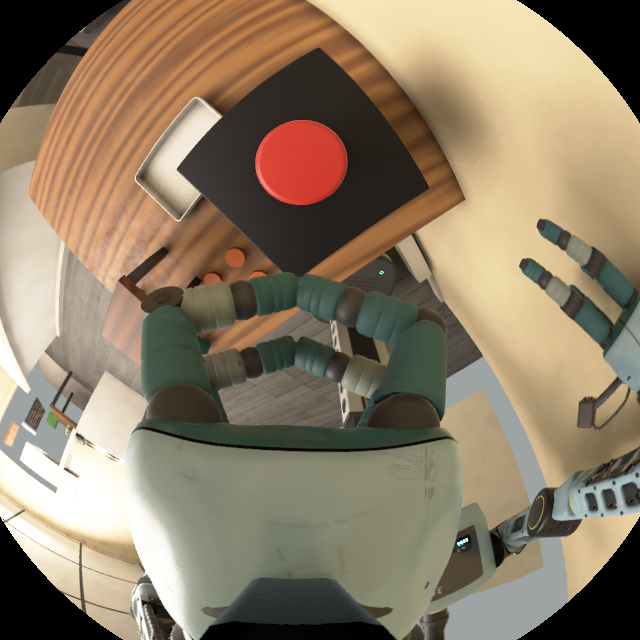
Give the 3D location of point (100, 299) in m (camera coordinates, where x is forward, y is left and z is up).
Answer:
(1.329, 1.943, 0.182)

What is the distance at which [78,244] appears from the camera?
0.338 metres

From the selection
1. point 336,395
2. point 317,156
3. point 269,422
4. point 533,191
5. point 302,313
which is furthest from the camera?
point 269,422

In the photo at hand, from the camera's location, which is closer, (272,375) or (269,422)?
(272,375)

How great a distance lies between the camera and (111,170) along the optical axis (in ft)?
0.851

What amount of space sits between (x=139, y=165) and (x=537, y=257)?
0.741m

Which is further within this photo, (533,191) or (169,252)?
(169,252)

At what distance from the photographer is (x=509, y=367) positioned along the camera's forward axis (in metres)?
0.627

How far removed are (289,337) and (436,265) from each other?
1.138 metres

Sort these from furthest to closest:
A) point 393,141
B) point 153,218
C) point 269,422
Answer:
point 269,422 > point 153,218 > point 393,141

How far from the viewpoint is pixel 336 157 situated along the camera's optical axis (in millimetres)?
109

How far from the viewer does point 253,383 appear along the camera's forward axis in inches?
79.85

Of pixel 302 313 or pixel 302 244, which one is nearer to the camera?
pixel 302 244

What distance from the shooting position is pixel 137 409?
6.869 feet

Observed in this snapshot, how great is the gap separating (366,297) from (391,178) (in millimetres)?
139

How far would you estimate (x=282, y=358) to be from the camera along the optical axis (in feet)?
0.355

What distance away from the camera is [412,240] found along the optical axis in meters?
1.021

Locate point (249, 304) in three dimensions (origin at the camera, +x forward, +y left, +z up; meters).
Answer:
(0.080, 0.026, 0.006)

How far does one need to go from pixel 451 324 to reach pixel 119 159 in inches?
83.72

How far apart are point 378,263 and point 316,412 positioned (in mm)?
1914

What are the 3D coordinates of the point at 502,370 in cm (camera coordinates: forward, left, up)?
(73.8, -78.7, -21.8)

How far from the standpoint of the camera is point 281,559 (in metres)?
0.017

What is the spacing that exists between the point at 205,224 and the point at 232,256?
0.289 ft
